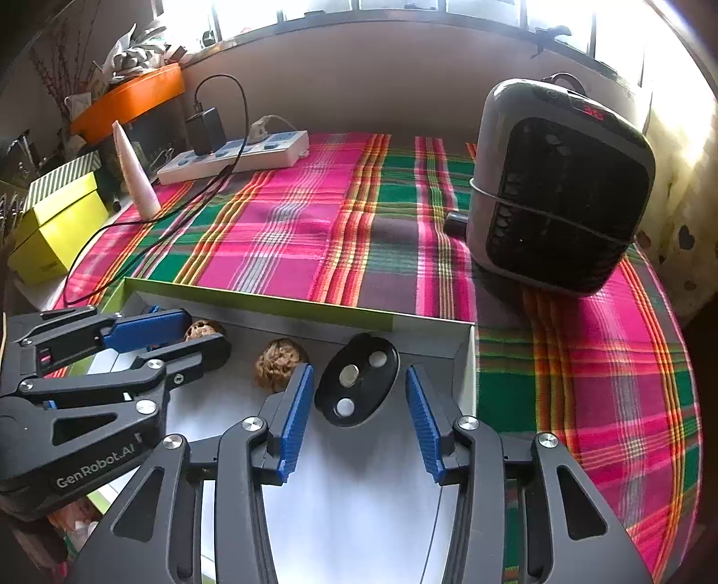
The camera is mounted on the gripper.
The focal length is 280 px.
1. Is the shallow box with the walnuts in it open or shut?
Open
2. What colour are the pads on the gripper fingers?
Blue
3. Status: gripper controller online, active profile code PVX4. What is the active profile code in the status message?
The active profile code is PVX4.
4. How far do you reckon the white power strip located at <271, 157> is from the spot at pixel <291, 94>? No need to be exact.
0.21 m
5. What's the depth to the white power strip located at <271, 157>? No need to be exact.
0.30 m
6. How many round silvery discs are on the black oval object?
There are three round discs on the black oval object.
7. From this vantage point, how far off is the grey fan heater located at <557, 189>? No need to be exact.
0.11 m
